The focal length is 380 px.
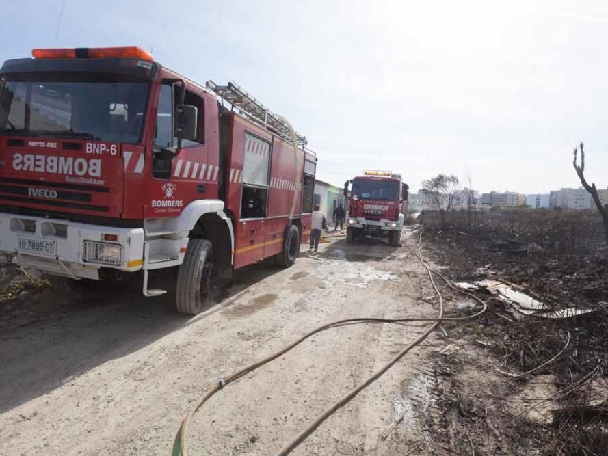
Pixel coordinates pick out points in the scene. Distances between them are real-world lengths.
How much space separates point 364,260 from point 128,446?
30.2 feet

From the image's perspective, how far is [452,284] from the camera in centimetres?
814

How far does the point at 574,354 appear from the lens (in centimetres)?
417

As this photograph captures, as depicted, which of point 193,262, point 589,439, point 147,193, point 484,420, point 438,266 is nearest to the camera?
point 589,439

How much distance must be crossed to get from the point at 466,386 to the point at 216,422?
93.4 inches

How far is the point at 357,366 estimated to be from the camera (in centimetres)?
402

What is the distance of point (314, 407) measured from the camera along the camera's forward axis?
10.5 feet

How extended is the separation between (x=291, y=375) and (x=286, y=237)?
18.1 feet

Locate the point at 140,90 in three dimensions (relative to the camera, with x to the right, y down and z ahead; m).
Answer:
(-1.76, -1.48, 4.15)

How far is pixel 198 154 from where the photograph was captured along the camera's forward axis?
16.6ft

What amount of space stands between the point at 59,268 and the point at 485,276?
27.4 feet

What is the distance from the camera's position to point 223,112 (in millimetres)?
5850

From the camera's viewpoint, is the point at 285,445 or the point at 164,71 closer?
the point at 285,445

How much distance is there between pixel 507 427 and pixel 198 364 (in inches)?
112

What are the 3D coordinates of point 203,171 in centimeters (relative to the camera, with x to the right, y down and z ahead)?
(-137, -77, 520)

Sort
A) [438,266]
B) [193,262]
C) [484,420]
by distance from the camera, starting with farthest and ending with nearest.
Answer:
1. [438,266]
2. [193,262]
3. [484,420]

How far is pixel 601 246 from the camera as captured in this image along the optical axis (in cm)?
1312

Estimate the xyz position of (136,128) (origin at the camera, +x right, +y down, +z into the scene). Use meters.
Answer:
(-1.78, -1.06, 4.09)

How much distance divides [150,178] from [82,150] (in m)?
0.70

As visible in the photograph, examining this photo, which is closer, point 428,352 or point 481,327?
point 428,352

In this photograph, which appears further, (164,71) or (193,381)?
(164,71)

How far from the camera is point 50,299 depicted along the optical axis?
18.2 feet

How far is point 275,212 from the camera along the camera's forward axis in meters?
8.14
